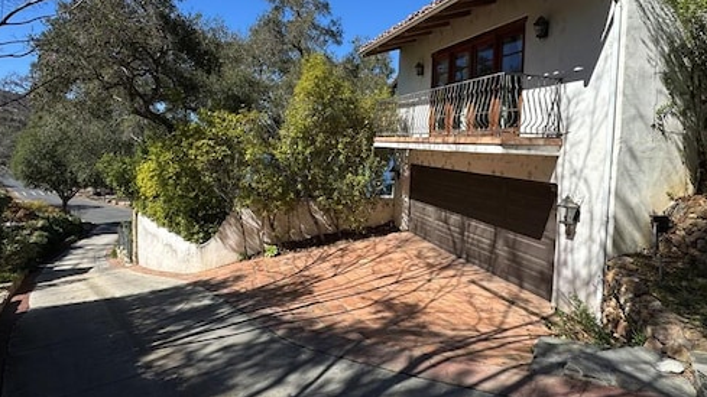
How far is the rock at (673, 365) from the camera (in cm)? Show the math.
Opposite edges: (656, 365), (686, 367)
Real size: about 25.8 cm
Apparent size = sqrt((686 - 656)^2 + (367 - 365)^2) = 30 px
Focal length: about 470 px
Distance from the camera = focal length * real size / apparent size = 470 * 25.8 / 30 = 404.2 cm
